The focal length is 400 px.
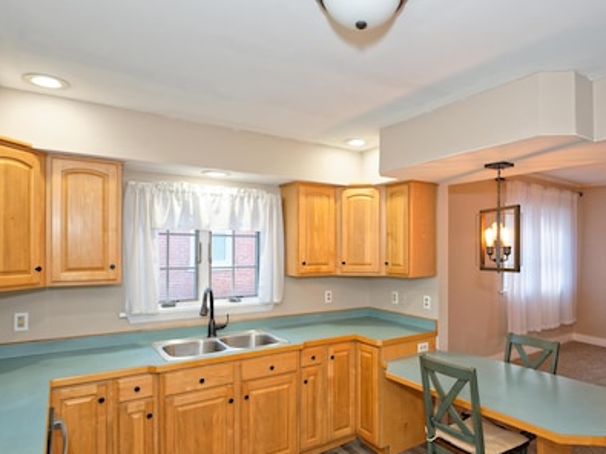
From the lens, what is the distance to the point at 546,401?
6.50 feet

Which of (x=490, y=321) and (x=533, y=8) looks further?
(x=490, y=321)

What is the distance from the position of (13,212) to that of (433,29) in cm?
239

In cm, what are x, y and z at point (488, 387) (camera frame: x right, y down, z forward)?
(114, 99, 223)

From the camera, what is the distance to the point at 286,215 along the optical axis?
3.71 metres

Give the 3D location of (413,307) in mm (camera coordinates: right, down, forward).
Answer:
(1052, 761, 3555)

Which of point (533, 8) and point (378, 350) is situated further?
point (378, 350)

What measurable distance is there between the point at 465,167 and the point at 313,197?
1.37 m

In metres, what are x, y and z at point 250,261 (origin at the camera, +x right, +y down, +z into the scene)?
(-0.44, 0.33, 3.70)

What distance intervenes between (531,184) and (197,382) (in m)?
4.77

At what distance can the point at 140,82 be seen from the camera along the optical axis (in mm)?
2427

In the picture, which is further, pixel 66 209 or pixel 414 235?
pixel 414 235

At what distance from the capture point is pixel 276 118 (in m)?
2.94

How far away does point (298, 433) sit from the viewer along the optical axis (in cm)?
293

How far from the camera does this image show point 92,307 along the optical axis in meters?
3.01

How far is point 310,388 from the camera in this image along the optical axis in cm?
301

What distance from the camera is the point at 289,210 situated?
3655mm

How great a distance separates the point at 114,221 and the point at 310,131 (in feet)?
4.98

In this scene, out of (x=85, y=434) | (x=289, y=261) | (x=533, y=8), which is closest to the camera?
(x=533, y=8)

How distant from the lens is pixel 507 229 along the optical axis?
8.46 ft

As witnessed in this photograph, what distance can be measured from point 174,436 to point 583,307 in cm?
621

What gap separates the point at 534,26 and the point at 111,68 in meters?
2.04

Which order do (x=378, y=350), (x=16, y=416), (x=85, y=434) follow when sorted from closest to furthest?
(x=16, y=416)
(x=85, y=434)
(x=378, y=350)
